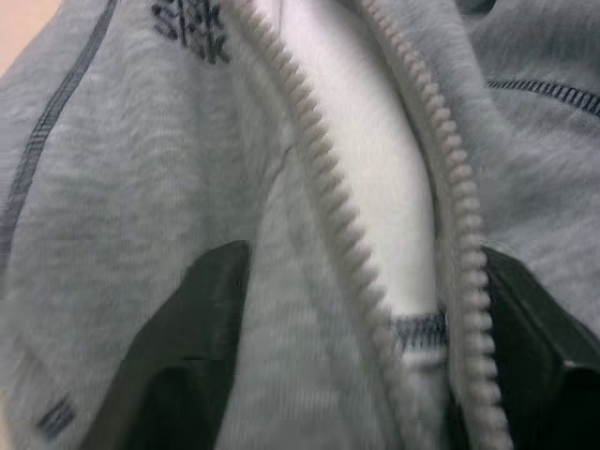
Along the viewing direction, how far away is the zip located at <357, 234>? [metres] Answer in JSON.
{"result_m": 0.070}
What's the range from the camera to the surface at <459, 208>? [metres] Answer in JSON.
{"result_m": 0.077}
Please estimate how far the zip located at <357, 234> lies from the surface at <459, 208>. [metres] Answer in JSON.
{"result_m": 0.024}
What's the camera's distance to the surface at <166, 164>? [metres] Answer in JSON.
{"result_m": 0.092}
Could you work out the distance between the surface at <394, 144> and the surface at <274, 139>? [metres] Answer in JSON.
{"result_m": 0.027}
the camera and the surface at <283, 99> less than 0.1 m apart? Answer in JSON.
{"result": true}
